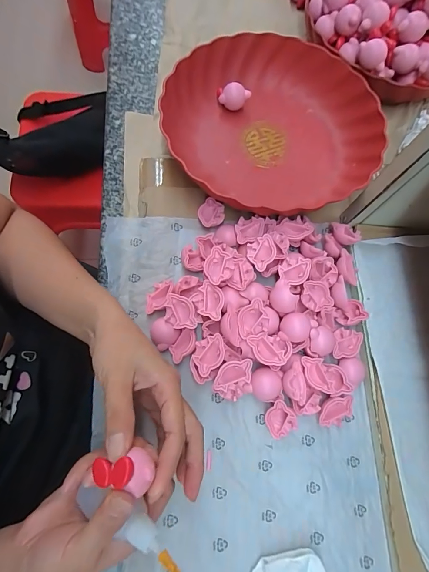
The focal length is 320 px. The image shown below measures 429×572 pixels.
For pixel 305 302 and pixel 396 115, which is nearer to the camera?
pixel 305 302

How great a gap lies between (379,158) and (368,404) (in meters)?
0.26

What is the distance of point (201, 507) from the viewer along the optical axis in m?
0.27

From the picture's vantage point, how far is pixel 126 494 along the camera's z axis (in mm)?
185

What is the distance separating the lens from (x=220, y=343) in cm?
28.3

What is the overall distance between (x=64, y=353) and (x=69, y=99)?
20.85 inches

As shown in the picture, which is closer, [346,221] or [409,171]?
[409,171]

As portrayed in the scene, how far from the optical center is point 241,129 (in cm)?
39.5

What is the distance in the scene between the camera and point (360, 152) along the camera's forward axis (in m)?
0.38

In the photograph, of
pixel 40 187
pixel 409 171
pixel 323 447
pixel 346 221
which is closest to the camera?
pixel 409 171

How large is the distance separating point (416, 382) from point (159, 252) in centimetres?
28.1

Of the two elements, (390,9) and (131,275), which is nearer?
(131,275)

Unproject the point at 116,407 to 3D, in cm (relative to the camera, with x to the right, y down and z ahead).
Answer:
(-6.4, 8.0, 20.9)

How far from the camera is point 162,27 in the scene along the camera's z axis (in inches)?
17.17

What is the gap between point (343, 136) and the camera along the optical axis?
402 millimetres

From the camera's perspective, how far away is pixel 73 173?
60.9cm

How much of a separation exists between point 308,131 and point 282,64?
3.54 inches

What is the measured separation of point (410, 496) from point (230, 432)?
16.4 centimetres

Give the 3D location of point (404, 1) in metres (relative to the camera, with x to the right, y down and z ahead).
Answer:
(0.224, -0.334, 0.375)

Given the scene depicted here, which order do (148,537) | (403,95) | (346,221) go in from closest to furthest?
1. (148,537)
2. (346,221)
3. (403,95)

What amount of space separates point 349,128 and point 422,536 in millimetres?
428

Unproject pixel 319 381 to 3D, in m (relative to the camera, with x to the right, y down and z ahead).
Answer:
(0.097, 0.088, 0.294)

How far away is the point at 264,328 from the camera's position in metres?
0.29
